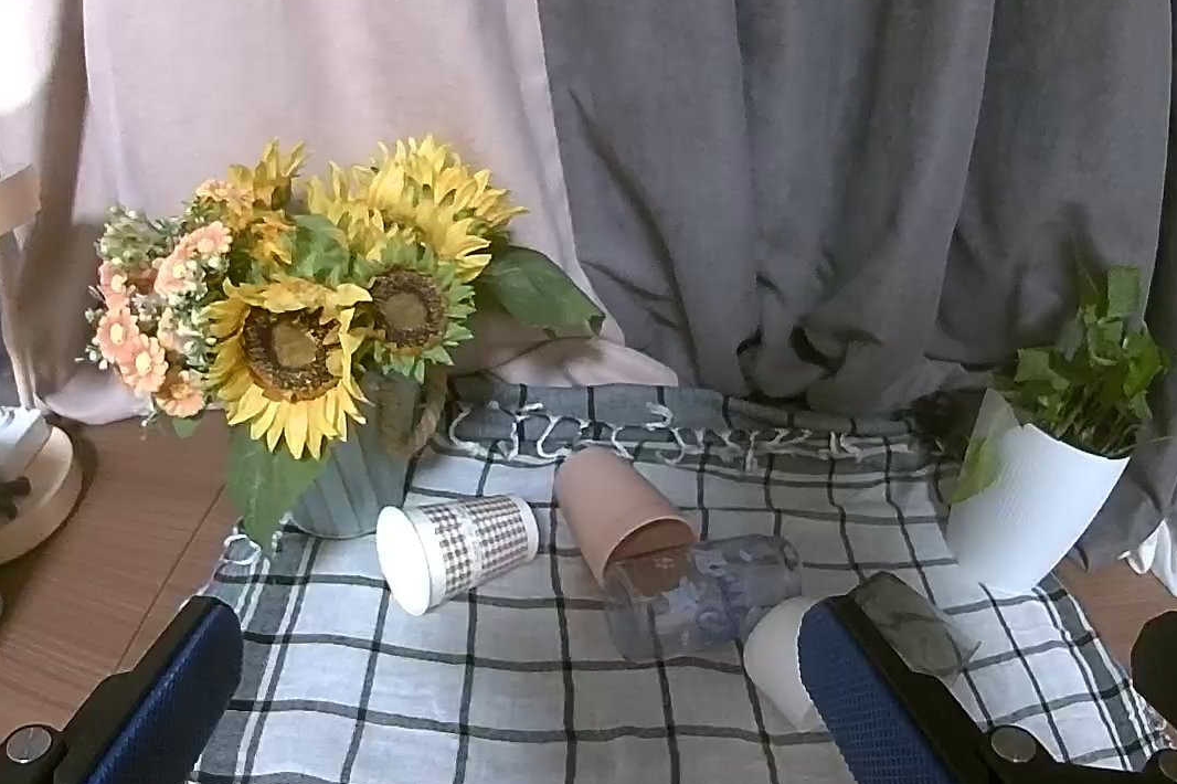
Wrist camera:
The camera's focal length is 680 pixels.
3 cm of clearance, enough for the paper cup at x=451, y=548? No.
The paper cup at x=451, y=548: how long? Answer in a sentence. The longest visible dimension of the paper cup at x=451, y=548 is 10.6 cm.
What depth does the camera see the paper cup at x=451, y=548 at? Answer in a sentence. From where the picture was taken, the paper cup at x=451, y=548 is about 41.6 cm away.
